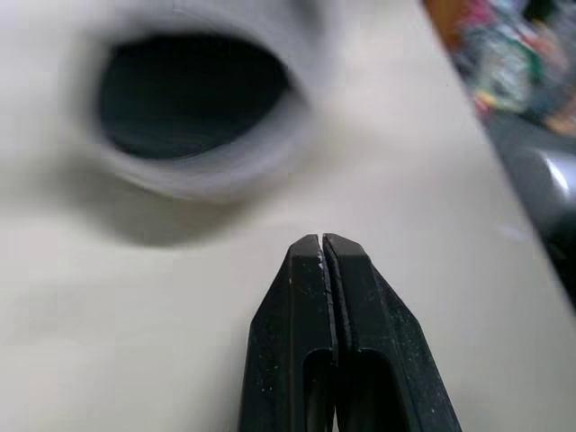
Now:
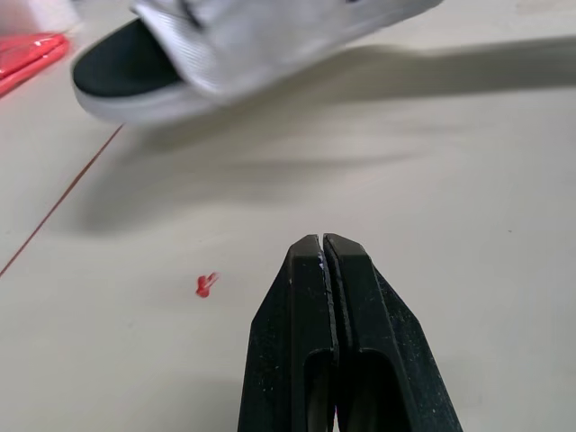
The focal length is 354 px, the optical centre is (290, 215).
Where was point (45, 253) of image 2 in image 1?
out of view
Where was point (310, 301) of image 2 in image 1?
on the gripper
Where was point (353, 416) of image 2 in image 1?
on the gripper
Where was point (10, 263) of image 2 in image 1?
out of view
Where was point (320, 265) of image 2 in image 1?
on the gripper
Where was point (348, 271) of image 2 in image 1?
on the gripper
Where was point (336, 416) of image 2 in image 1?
on the gripper
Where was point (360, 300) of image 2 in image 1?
on the gripper
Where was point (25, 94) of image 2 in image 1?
out of view
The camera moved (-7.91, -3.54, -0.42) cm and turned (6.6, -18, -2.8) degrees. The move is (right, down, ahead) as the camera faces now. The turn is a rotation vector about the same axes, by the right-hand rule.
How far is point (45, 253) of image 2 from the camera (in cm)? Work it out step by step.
In image 1: out of view, so can't triangulate
Depth by eye ≈ 17.8 cm
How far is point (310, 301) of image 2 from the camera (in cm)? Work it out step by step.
In image 1: it moves with the camera, so can't triangulate
Depth by eye ≈ 6.6 cm
